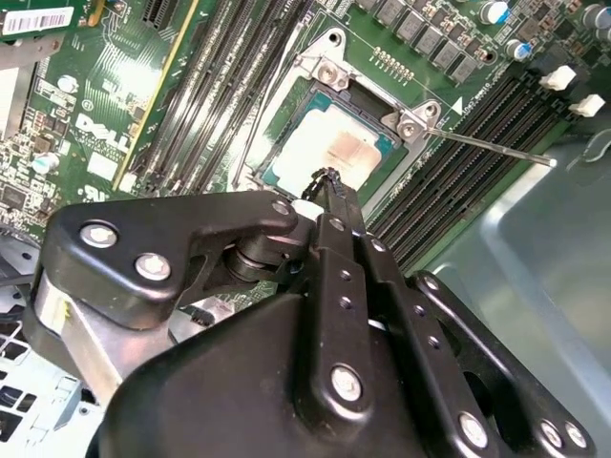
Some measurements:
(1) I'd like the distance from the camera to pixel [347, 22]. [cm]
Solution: about 15.9 cm
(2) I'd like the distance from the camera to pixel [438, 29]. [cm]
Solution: about 16.0 cm
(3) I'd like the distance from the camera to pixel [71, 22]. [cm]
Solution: about 13.7 cm
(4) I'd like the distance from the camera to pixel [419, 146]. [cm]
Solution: about 18.8 cm
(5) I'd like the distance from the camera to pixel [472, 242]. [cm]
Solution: about 20.8 cm
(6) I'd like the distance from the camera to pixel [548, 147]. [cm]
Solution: about 18.6 cm
